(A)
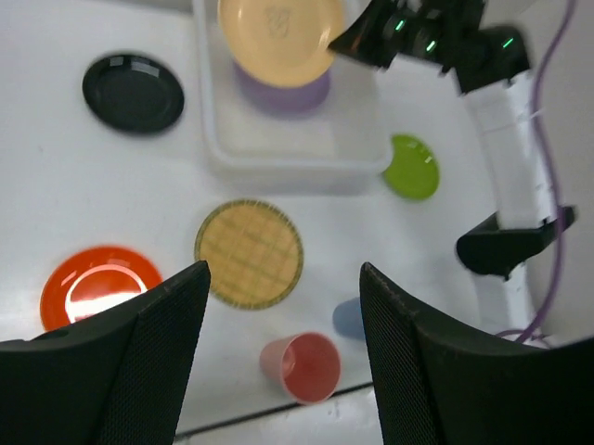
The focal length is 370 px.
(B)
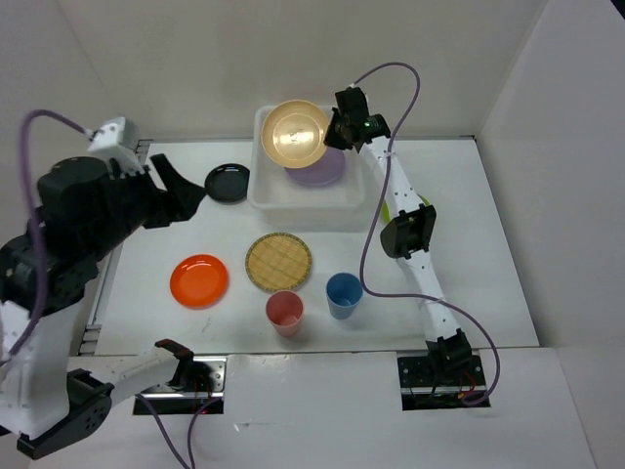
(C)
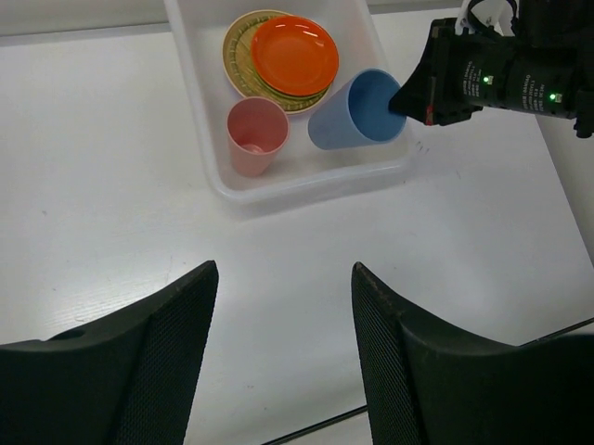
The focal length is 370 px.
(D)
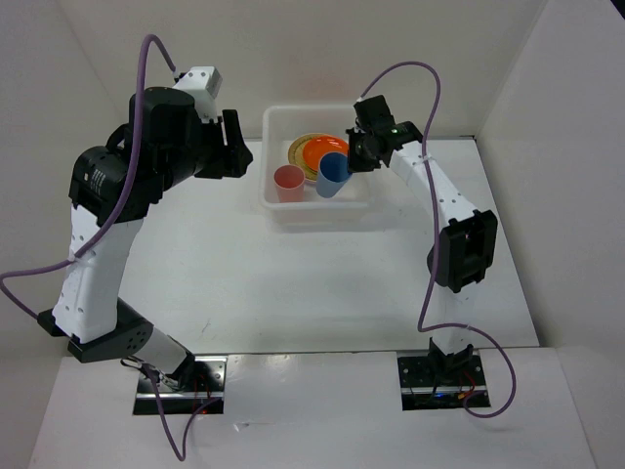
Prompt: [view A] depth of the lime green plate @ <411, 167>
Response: That's 0.780 meters.

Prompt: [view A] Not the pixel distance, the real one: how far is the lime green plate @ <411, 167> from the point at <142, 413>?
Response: Roughly 0.768 meters.

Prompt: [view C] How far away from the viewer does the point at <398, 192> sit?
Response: 0.667 meters from the camera.

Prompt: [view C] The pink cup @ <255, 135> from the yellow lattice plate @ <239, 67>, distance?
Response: Around 0.127 meters, point to point.

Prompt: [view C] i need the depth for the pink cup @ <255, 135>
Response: The camera is 0.580 meters from the pink cup @ <255, 135>.

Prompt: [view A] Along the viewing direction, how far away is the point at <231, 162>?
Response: Maybe 0.488 meters.

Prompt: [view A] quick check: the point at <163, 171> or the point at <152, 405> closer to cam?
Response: The point at <152, 405>, I think.

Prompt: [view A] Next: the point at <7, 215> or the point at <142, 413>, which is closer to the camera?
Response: The point at <142, 413> sits closer.

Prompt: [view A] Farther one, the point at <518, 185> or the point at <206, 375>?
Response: I think the point at <206, 375>.

